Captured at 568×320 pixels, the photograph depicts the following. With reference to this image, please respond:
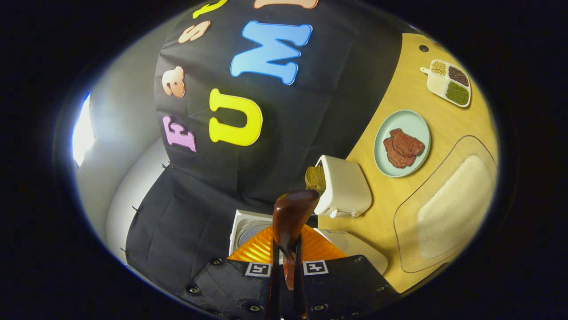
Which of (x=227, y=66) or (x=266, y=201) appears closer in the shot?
(x=227, y=66)

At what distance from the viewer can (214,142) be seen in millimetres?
780

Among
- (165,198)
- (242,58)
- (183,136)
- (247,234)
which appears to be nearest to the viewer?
(247,234)

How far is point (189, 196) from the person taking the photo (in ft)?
3.730

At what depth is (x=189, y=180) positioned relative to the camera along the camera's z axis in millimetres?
1224

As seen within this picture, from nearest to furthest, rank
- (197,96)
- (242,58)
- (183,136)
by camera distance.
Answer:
(242,58)
(197,96)
(183,136)

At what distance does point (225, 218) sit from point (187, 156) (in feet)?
2.152

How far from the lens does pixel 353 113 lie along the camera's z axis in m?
0.527

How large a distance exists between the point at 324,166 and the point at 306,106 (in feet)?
1.006

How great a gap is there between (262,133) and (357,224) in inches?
24.29

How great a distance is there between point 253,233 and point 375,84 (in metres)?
0.753

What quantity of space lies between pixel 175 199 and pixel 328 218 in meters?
1.371

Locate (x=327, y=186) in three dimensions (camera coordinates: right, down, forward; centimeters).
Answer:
(12.1, 7.6, 38.9)

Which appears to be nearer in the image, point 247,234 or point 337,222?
point 247,234

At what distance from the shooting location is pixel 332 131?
2.013ft

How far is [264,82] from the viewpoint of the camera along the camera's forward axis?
0.503 metres

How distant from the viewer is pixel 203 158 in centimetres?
90.3

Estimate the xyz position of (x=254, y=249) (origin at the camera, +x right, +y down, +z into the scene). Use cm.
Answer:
(-2.2, 7.2, 8.4)

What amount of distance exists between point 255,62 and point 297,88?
223 mm

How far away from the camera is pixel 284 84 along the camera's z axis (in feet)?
1.633

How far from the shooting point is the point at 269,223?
38.6 centimetres

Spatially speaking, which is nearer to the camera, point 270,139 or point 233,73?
point 233,73

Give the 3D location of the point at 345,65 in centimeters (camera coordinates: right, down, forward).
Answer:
(22.9, -41.9, 38.4)
